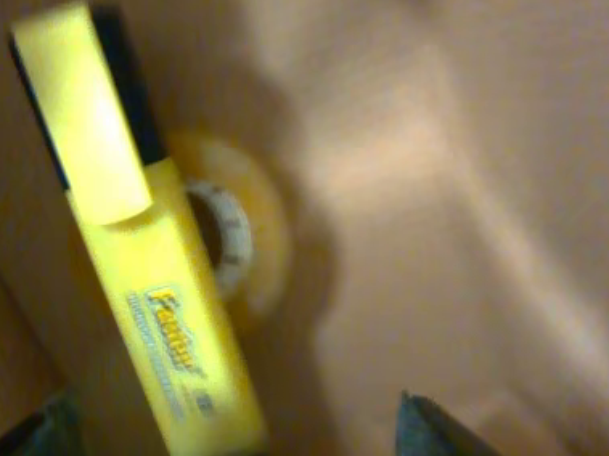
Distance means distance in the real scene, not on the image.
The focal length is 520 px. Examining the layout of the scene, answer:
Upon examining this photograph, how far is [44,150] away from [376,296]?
98 mm

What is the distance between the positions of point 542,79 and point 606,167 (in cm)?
3.0

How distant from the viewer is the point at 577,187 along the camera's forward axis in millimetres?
146

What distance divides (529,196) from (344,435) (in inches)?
3.42

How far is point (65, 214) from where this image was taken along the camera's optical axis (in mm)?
133

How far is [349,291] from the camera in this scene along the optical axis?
14.8cm

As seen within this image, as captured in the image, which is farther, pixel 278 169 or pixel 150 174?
pixel 278 169

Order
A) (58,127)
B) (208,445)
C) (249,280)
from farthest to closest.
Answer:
(249,280)
(208,445)
(58,127)

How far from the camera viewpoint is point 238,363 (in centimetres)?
12.0

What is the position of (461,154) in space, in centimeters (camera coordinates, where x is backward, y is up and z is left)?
(-14.0, 1.9, -4.0)

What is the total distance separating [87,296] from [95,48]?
7.4 cm

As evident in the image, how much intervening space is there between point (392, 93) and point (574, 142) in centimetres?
4.9

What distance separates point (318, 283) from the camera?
0.146 m

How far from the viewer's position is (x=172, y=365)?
115 millimetres

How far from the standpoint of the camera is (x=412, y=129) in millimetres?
137

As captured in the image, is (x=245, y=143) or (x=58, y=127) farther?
(x=245, y=143)

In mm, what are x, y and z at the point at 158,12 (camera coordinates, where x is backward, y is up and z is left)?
(-122, 52, 35)

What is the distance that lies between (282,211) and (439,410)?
6.8cm

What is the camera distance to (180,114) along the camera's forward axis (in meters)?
0.129

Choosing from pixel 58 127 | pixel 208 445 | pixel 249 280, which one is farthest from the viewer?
pixel 249 280

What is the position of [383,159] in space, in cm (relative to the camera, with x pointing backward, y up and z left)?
(-13.8, 1.8, -2.0)

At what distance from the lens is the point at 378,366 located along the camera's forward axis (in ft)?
0.509

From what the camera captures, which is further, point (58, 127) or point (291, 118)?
point (291, 118)
